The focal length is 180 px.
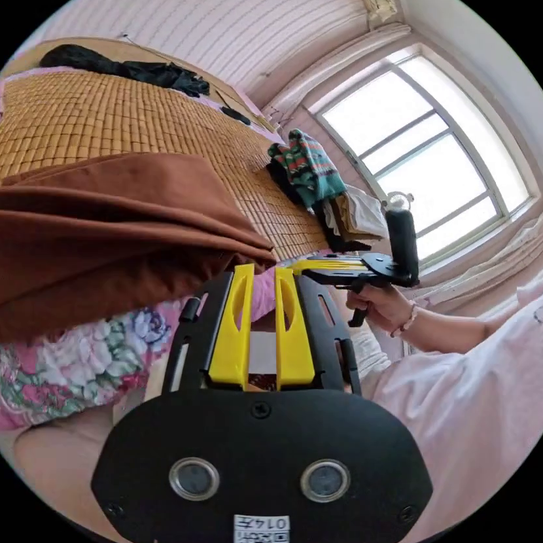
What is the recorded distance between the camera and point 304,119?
166.3 cm

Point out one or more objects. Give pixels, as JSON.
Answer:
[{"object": "window", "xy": [422, 141]}]

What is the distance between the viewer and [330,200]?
842 millimetres

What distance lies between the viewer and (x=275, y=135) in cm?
129.0

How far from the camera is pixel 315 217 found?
90.8 cm

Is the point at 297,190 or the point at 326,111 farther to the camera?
the point at 326,111

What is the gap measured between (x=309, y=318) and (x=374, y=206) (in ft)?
3.259

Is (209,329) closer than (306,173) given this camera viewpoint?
Yes

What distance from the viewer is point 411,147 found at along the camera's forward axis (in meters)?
1.321

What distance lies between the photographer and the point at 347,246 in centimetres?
88.4

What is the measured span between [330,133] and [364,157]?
46.4cm

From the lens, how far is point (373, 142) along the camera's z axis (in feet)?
5.028

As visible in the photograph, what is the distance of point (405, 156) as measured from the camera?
1381 mm

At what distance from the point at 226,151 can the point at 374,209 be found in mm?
760

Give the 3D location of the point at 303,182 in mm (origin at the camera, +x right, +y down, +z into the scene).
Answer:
(131, -361, 694)

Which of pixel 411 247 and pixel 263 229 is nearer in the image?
pixel 411 247

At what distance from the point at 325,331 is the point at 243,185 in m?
0.559

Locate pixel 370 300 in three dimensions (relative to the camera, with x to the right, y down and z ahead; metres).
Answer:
(0.147, 0.044, 0.249)
